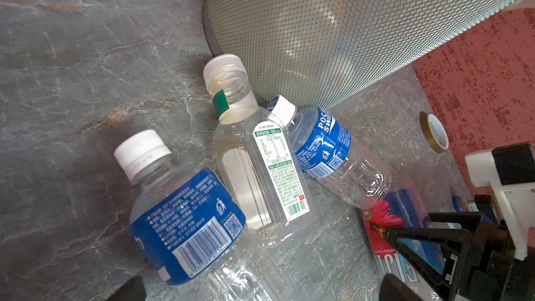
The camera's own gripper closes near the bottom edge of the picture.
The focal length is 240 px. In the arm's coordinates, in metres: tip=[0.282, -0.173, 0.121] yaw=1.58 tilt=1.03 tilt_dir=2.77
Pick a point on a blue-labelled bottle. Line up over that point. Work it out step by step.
Blue-labelled bottle: at (206, 256)
Going straight down, the gripper lands at: (205, 288)
Gap right in the image ≈ -0.004 m
Gap up in the image ≈ 0.016 m
Image right, in the arm's axes = (cos(yaw), sin(yaw)) = (cos(1.58), sin(1.58)) = (-0.009, 1.000)
Image up, in the arm's axes = (-sin(yaw), cos(yaw)) = (-1.000, -0.009)
Move = gap right · image right + gap up · image up = -0.004 · (-0.009, 1.000) + 0.016 · (-1.000, -0.009) = (-0.016, -0.004) m
Goal = tip + move = (0.282, -0.173) + (-0.016, -0.004) = (0.266, -0.177) m
Distance to move = √((-0.016)² + (-0.004)²) = 0.016 m
Lined up to begin with (within 0.02 m)? 0.016 < 0.02, so yes
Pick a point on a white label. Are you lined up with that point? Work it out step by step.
White label: at (270, 138)
Going straight down, the gripper lands at: (205, 288)
Gap right in the image ≈ 0.043 m
Gap up in the image ≈ 0.102 m
Image right, in the arm's axes = (cos(yaw), sin(yaw)) = (cos(1.58), sin(1.58)) = (-0.009, 1.000)
Image up, in the arm's axes = (-sin(yaw), cos(yaw)) = (-1.000, -0.009)
Move = gap right · image right + gap up · image up = 0.043 · (-0.009, 1.000) + 0.102 · (-1.000, -0.009) = (-0.102, 0.042) m
Goal = tip + move = (0.282, -0.173) + (-0.102, 0.042) = (0.180, -0.131) m
Distance to move = √((-0.102)² + 0.042²) = 0.110 m
Lined up (within 0.02 m)? 0.110 ≥ 0.02, so no
